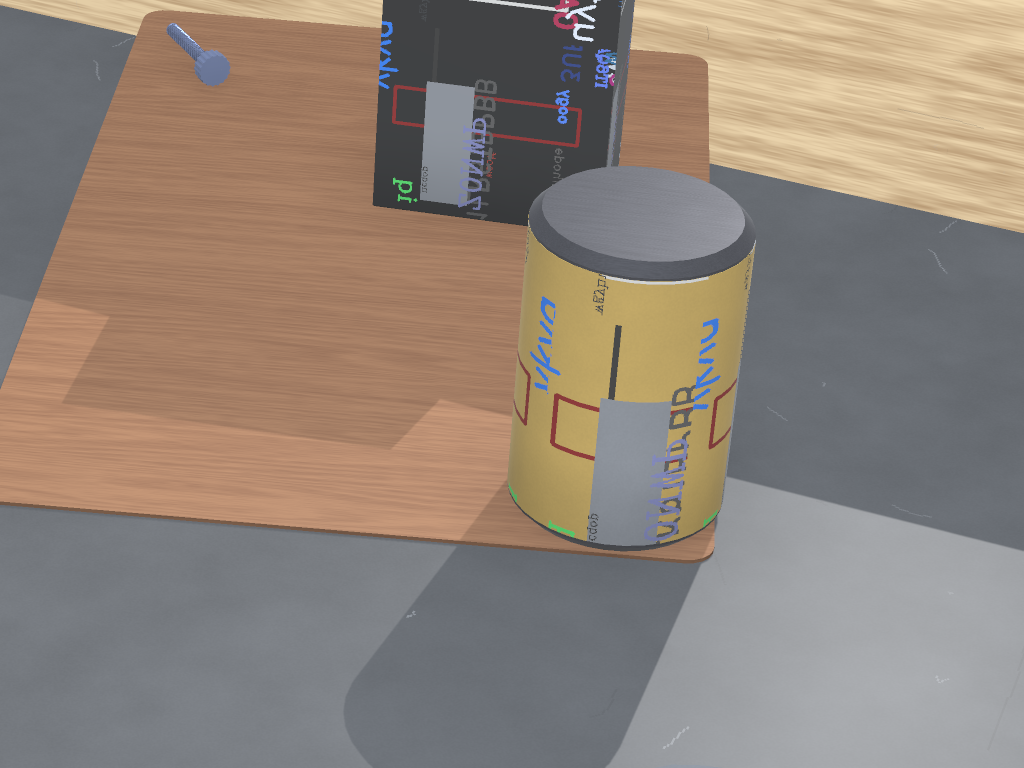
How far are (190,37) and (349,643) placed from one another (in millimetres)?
433

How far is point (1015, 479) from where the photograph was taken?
1055mm

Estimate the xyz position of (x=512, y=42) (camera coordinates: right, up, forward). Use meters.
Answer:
(0.000, 0.131, 1.150)

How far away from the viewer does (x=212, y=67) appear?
1.275 m

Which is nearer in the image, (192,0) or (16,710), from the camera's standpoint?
(16,710)

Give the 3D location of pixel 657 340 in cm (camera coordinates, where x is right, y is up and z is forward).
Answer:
(4.6, 1.4, 95.1)

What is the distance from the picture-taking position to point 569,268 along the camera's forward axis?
0.947 metres

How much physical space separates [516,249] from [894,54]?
1.450 feet

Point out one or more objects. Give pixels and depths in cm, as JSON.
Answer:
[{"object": "bolt", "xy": [206, 61], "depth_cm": 127.2}]

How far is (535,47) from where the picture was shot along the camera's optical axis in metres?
1.150

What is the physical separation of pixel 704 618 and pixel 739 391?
0.480 feet

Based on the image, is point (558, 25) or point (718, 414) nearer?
point (718, 414)

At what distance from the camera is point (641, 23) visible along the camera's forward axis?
159.3cm

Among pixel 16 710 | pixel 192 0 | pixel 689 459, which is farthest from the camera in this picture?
pixel 192 0

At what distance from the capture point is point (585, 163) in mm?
1171

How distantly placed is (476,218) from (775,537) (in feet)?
0.778

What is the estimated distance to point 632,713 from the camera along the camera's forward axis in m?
0.923

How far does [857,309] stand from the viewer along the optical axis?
1153 mm
